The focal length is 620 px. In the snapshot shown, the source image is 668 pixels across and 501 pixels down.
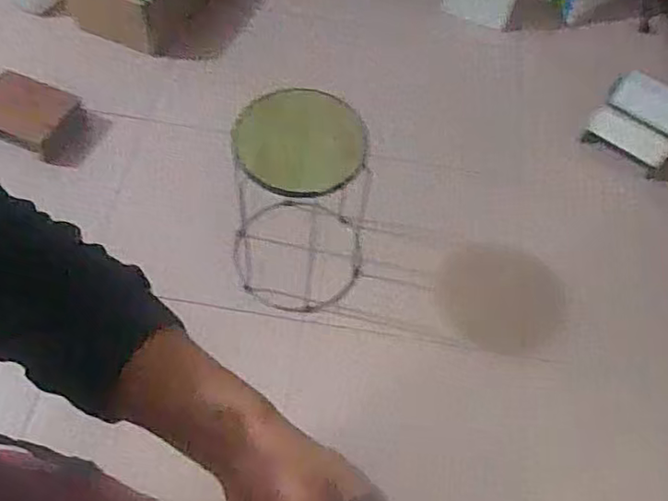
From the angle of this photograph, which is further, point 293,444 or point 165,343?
point 165,343

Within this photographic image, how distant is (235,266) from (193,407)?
139.3 centimetres

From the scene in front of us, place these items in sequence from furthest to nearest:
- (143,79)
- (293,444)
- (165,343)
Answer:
(143,79), (165,343), (293,444)

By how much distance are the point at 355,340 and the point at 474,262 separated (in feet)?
1.571

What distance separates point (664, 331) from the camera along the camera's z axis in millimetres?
1865

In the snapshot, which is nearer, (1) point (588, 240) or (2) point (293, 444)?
(2) point (293, 444)

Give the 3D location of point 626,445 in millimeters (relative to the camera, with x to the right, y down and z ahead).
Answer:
(825, 549, 1735)

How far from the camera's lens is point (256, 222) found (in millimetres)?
1792

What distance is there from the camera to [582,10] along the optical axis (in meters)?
2.299

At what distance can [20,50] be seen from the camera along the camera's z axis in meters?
2.025

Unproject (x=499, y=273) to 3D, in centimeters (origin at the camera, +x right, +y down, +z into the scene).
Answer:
(51.6, 7.0, 191.9)

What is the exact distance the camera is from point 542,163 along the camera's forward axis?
2228mm

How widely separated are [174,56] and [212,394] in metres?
1.876

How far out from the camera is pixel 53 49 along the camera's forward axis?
2.037m

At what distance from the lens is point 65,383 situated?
44.2cm

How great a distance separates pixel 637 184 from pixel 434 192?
0.709 meters

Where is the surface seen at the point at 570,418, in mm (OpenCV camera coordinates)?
(673, 478, 1753)

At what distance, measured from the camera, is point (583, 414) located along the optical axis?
175.8 centimetres

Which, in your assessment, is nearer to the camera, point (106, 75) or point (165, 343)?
point (165, 343)

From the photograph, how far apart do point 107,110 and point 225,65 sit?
403mm

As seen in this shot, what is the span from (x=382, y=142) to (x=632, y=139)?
81.3cm

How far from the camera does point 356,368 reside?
67.98 inches

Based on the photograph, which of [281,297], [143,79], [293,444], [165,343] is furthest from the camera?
[143,79]
